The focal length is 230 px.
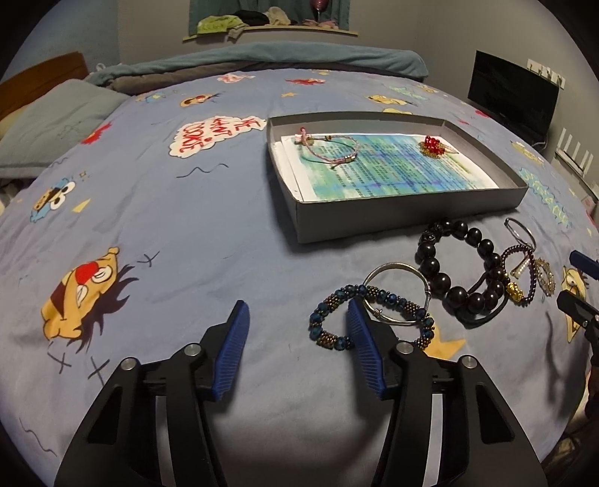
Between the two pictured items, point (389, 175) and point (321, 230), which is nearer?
point (321, 230)

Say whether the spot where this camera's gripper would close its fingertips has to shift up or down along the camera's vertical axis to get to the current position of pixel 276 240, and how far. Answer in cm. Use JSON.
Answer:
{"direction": "up", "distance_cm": 4.0}

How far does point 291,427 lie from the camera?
8.4 centimetres

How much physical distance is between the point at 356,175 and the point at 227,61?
1.006 meters

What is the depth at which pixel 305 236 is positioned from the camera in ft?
0.512

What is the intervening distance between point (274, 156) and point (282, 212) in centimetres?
5.3

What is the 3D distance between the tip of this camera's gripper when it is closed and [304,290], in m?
0.012

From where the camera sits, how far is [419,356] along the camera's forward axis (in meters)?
0.068

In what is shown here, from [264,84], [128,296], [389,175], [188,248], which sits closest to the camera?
[128,296]

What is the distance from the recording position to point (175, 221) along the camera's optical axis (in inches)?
7.01

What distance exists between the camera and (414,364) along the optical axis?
0.065 metres

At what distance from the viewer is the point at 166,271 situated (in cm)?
14.5

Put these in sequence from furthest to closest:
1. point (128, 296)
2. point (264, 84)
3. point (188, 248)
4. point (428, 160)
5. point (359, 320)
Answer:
point (264, 84)
point (428, 160)
point (188, 248)
point (128, 296)
point (359, 320)

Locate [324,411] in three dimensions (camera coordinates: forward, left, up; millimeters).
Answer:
(90, -12, -79)

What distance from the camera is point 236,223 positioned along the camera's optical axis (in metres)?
0.177

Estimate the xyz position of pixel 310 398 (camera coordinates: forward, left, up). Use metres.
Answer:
(0.094, -0.005, -0.073)

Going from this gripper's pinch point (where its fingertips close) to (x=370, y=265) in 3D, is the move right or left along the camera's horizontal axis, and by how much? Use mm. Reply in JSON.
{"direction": "right", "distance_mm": 48}

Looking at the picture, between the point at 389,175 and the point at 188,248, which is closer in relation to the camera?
the point at 188,248

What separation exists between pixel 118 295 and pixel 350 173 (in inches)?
9.09

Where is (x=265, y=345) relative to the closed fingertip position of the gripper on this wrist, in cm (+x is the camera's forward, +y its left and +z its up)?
(-1.8, 1.8, -1.7)

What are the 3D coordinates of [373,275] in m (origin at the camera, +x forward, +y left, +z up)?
(0.145, -0.048, -0.018)

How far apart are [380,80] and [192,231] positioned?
0.945 m

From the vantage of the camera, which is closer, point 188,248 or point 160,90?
point 188,248

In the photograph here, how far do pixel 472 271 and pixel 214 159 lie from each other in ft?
0.924

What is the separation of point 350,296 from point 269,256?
2.38 inches

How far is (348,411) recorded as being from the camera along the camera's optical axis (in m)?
0.089

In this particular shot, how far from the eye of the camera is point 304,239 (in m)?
0.158
